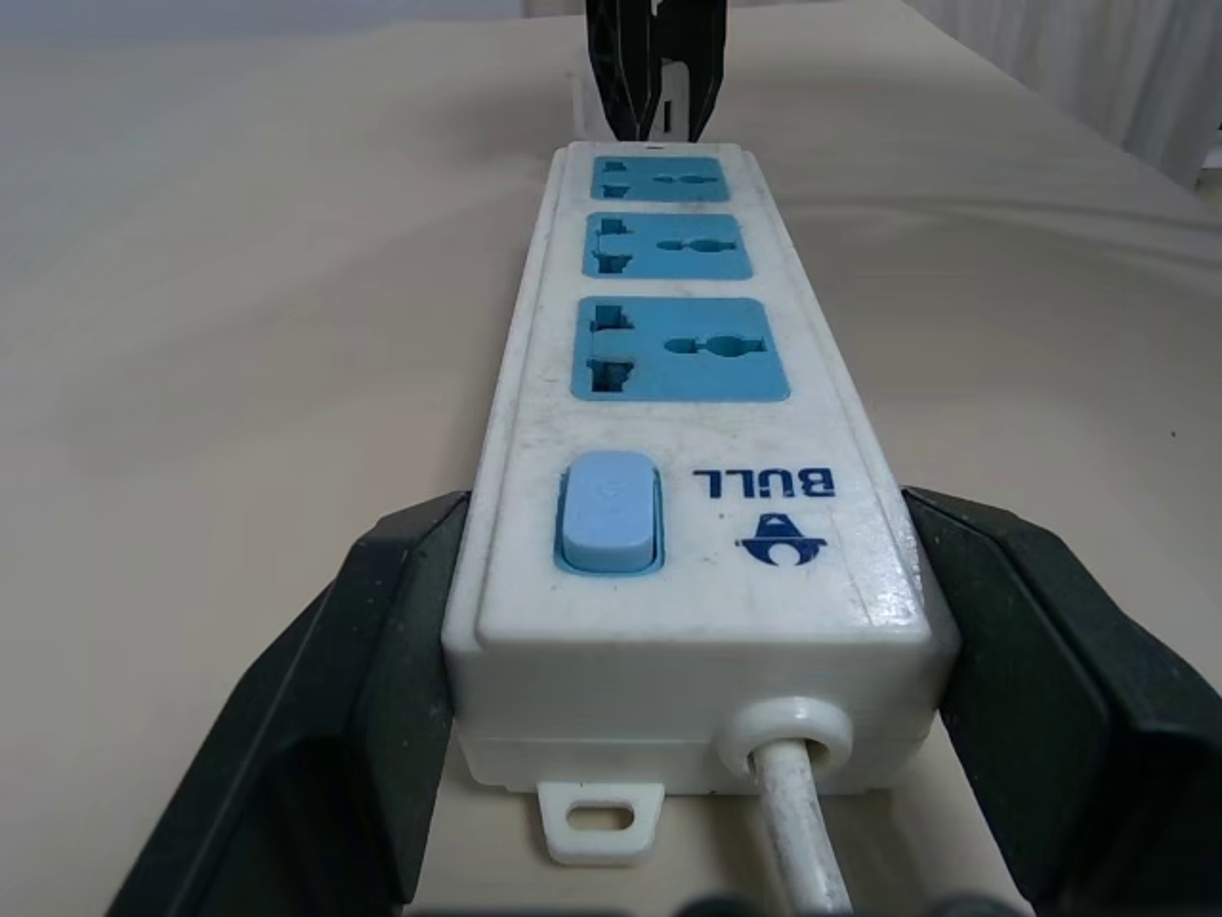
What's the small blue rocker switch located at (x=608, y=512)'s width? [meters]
0.013 meters
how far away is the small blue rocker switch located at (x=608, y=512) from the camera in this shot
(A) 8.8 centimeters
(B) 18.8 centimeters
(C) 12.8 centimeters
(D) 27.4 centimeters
A
